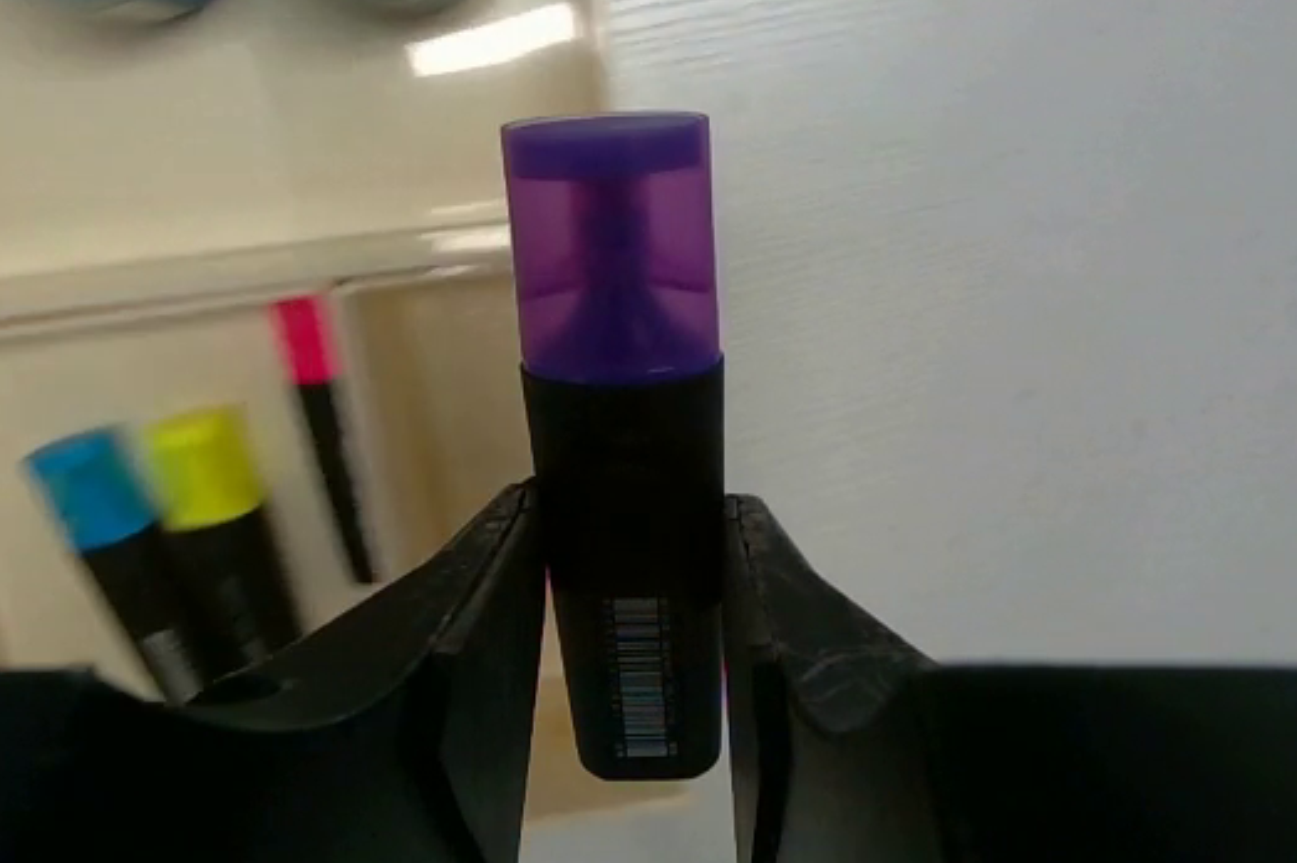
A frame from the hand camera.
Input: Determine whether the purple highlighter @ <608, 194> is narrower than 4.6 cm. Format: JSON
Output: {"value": true}
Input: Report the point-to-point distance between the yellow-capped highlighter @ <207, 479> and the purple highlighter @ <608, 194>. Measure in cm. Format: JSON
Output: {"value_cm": 23.2}
